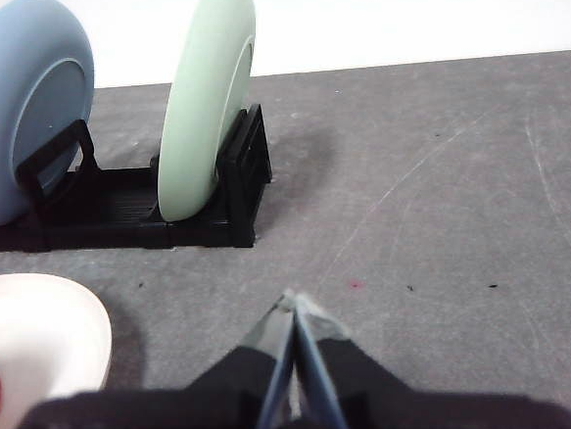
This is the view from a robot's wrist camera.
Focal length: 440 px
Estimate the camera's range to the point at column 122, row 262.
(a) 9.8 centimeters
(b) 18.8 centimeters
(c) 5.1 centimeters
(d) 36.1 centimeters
(d) 36.1 centimeters
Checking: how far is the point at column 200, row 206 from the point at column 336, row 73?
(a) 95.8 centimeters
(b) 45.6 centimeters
(b) 45.6 centimeters
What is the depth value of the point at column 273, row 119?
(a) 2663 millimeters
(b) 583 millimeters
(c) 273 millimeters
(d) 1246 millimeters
(b) 583 millimeters
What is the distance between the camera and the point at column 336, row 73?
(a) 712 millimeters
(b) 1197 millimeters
(a) 712 millimeters
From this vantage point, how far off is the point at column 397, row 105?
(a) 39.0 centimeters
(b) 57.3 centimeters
(b) 57.3 centimeters
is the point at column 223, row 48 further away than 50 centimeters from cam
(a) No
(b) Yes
(a) No
